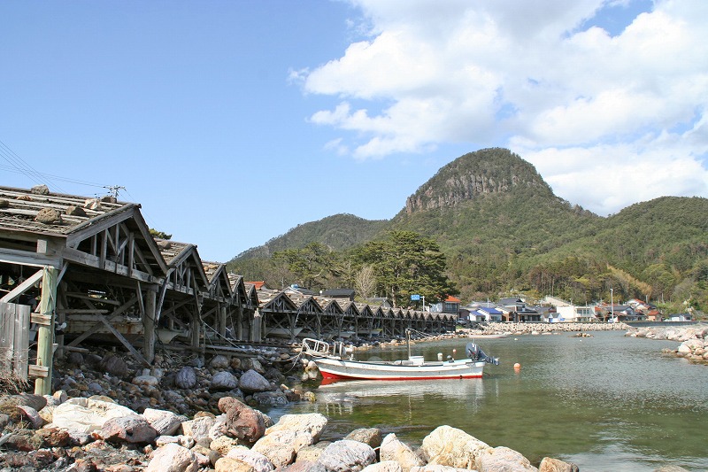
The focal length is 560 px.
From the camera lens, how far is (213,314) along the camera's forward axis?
27.5 m

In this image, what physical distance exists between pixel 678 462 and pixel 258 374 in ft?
41.5

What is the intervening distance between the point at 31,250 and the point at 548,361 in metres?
32.6

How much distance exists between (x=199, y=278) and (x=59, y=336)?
6.91 metres

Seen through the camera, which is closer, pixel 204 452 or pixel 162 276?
pixel 204 452

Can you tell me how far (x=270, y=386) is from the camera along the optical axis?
18516 millimetres

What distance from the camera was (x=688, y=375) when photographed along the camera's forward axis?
27.6 meters

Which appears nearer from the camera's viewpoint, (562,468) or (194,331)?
(562,468)

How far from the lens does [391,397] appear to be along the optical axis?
787 inches

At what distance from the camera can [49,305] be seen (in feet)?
33.9

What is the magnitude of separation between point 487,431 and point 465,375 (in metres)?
11.4

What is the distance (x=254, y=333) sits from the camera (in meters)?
31.6

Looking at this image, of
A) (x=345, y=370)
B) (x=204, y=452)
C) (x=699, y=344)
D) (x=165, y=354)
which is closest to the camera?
(x=204, y=452)

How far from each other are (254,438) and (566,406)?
11.4 meters

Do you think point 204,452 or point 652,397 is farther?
point 652,397

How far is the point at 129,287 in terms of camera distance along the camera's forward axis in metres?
16.6

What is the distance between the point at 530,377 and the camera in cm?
2667

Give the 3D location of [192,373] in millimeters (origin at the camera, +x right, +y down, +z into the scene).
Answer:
(-4727, 4015, 16328)

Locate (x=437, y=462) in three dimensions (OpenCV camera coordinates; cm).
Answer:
(151, 410, 1009)

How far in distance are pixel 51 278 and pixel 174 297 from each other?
11252 mm

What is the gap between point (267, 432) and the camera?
11.6 m

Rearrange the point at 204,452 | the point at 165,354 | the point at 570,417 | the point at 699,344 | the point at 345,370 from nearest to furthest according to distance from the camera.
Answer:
the point at 204,452 → the point at 570,417 → the point at 165,354 → the point at 345,370 → the point at 699,344

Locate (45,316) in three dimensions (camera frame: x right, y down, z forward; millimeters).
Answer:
(-5662, 1479, 10242)
